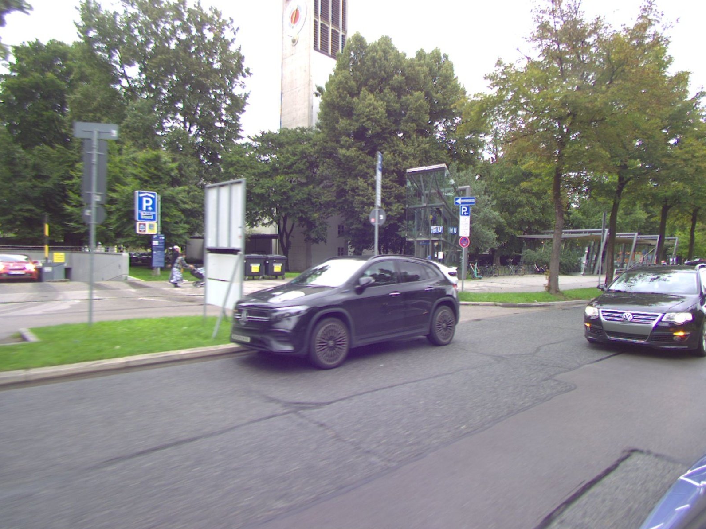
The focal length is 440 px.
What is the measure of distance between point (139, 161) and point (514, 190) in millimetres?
34010

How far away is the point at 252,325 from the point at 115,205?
21.1m

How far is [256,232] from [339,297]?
45.4 meters

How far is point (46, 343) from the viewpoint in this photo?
6.63 m

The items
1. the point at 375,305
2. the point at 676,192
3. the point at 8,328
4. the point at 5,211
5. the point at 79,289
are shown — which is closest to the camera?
the point at 375,305

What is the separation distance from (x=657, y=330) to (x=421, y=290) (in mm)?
3780

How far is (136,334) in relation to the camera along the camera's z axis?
306 inches

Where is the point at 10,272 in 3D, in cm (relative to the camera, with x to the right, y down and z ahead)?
(-1454, 32, 1825)

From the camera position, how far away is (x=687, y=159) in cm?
1775

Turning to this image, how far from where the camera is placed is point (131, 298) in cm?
1504

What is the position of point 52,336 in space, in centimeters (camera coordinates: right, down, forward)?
(-494, 115, 712)

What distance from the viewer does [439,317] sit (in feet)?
26.1

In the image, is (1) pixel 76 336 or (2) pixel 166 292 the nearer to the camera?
(1) pixel 76 336

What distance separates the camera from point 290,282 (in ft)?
23.5

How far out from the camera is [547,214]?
4419 centimetres

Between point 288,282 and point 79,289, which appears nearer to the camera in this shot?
point 288,282

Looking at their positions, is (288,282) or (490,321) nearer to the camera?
(288,282)

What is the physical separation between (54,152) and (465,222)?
3823cm

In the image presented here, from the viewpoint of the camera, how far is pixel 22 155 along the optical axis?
41.7m

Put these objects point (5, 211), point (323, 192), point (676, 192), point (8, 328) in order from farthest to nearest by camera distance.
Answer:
point (5, 211), point (323, 192), point (676, 192), point (8, 328)

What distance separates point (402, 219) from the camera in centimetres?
3951

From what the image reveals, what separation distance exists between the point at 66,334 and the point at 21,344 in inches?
33.4

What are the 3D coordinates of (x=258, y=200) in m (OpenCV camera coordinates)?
(-7.34, -4.76, 33.86)
